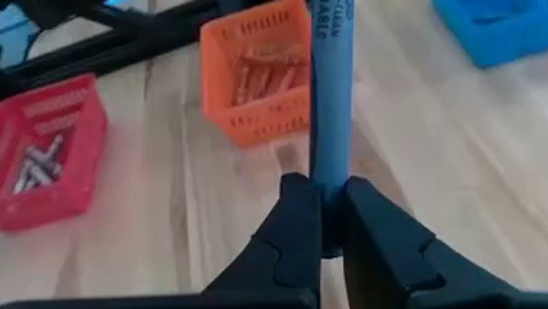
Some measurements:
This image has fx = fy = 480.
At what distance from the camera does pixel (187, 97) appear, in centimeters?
52.4 centimeters

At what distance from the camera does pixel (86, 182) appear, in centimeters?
45.7 centimeters

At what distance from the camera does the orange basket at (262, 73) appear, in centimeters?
50.2 centimeters

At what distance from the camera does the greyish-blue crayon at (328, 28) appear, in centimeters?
9.2 centimeters

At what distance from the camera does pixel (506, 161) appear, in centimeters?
35.6 centimeters

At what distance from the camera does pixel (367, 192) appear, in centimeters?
9.5 centimeters

